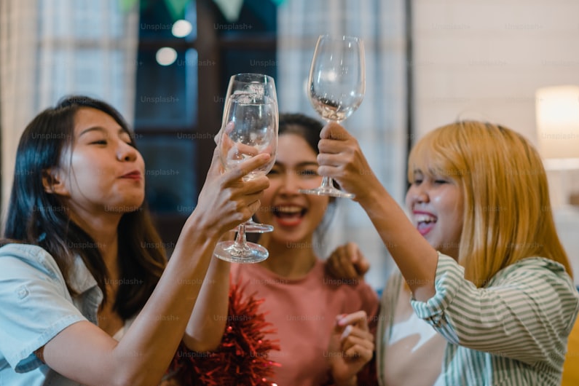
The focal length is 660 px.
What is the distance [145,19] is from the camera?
10.5 feet

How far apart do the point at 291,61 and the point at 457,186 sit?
5.75 feet

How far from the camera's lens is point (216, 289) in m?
1.28

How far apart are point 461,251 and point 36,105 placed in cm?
217

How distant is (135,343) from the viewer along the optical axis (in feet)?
3.28

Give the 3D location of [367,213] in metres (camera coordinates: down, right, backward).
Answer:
(0.03, 0.13, -1.10)

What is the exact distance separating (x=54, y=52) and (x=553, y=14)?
2.35 metres

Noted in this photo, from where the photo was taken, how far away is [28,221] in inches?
52.6

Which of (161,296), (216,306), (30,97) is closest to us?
(161,296)

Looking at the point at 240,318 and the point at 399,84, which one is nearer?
the point at 240,318

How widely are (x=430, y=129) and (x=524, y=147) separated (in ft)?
5.54

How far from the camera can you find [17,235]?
134cm

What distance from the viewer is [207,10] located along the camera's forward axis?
3.04 meters

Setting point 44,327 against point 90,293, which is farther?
point 90,293

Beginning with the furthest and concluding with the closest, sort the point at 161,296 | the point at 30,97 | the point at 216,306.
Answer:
the point at 30,97 → the point at 216,306 → the point at 161,296

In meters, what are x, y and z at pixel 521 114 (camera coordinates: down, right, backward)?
(-0.37, 1.09, -3.15)

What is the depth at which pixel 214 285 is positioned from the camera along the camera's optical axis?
4.18 ft

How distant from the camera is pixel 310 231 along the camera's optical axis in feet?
5.49

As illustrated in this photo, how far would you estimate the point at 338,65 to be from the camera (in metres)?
1.13

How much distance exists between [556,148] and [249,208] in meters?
2.18

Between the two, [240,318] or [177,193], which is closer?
[240,318]

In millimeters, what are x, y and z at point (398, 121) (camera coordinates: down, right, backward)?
(-325, 499, -3028)

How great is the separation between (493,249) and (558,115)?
1.70 meters
